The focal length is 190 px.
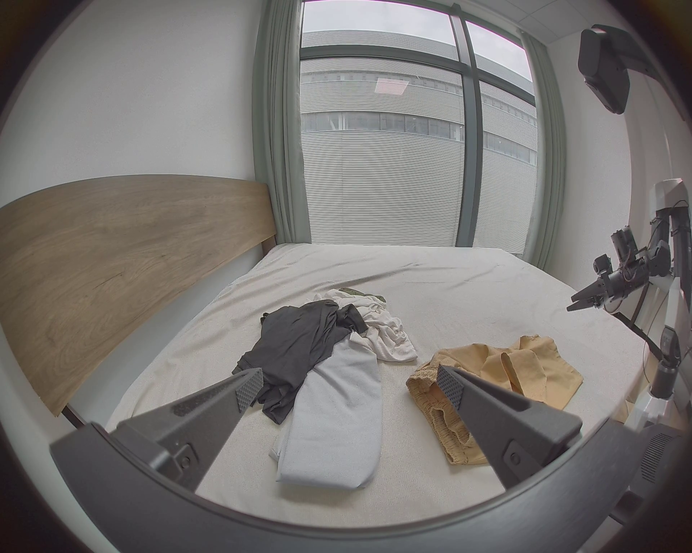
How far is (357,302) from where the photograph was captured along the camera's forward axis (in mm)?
554

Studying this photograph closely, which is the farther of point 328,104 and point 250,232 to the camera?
point 328,104

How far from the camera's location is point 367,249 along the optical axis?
1265 mm

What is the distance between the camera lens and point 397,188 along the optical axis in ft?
4.569

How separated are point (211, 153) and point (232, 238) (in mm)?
437

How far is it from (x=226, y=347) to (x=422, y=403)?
0.481 m

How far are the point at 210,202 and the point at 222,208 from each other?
0.087 m

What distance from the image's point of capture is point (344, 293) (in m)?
0.624

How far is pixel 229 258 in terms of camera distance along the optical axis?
30.99 inches

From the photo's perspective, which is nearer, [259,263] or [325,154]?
[259,263]

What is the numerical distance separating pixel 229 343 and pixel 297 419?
0.303 metres

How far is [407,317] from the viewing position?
574 millimetres

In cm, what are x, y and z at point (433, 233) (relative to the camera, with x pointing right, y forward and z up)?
(77.2, 153.2, 37.5)

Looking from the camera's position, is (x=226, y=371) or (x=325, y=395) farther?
(x=226, y=371)

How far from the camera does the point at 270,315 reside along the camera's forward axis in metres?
0.520

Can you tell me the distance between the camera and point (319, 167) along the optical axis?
1329 mm

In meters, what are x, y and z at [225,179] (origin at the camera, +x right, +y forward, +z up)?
(-0.581, 0.750, 0.469)

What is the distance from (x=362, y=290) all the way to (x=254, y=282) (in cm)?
46.5

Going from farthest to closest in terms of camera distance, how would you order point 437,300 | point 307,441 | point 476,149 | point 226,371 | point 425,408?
point 476,149 > point 437,300 > point 226,371 > point 425,408 > point 307,441

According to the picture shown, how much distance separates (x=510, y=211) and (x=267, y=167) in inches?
82.86

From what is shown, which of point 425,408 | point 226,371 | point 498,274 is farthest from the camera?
point 498,274

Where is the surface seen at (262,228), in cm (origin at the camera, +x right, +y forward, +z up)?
(-54.9, 116.1, 32.1)

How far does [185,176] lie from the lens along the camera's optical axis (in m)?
0.497
